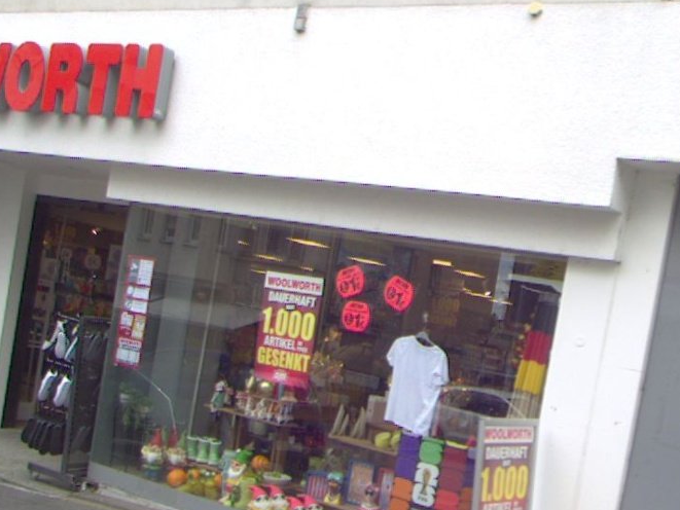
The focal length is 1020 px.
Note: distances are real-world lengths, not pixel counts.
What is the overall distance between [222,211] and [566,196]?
320cm

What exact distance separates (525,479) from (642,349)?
113 centimetres

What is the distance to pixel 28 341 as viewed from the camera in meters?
12.4

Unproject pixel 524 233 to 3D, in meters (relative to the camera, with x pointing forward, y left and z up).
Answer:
(6.85, -1.25, 0.14)

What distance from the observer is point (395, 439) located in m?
8.06

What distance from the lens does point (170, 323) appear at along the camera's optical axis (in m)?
9.78

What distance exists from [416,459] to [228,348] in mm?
3950

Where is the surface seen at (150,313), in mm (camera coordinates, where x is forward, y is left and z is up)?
(9383, 1663, -518)

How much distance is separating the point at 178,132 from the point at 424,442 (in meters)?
3.30

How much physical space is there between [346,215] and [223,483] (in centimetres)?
259

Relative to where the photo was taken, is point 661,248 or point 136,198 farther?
point 136,198

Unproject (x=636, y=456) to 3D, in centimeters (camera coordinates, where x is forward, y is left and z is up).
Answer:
(625, -190, -122)

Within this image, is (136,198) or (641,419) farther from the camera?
(136,198)

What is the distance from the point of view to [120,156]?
9.17m

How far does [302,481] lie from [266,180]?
282 cm

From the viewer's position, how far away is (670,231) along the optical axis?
6.32 meters

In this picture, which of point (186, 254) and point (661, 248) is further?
point (186, 254)

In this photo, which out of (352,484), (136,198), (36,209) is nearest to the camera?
(352,484)

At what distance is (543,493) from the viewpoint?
6.54 meters

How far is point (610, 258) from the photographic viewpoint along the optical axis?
6.45 metres

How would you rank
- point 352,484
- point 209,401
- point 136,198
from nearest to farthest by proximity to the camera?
point 352,484 → point 136,198 → point 209,401

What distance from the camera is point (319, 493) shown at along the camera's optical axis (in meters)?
8.37

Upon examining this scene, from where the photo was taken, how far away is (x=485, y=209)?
708cm
